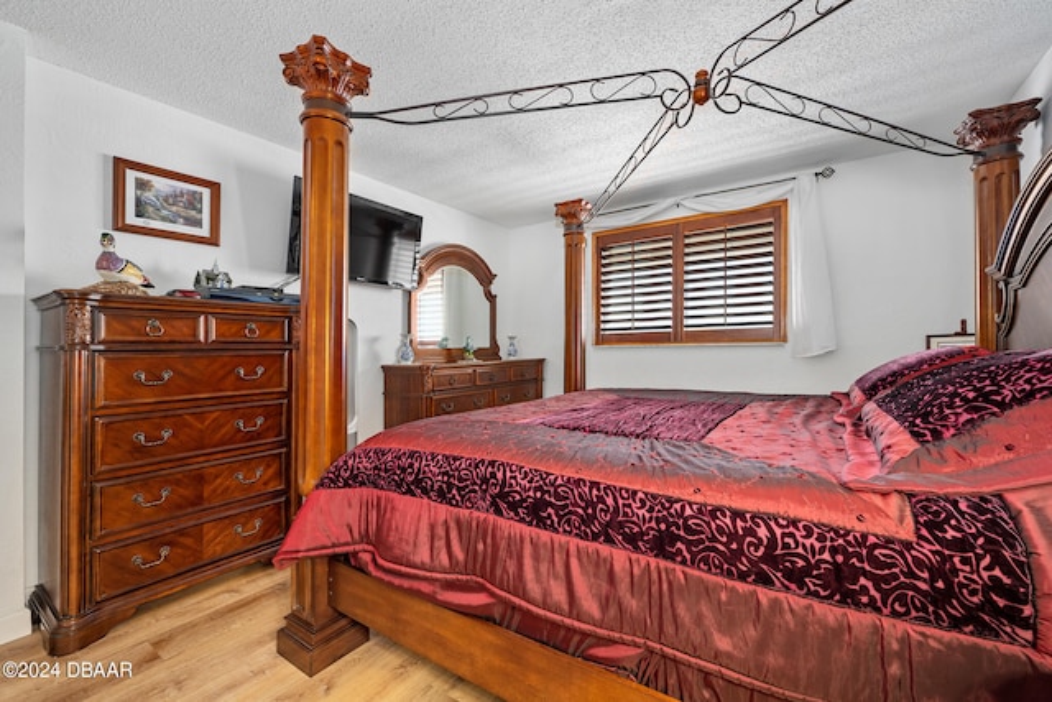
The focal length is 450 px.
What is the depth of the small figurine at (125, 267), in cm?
200.4
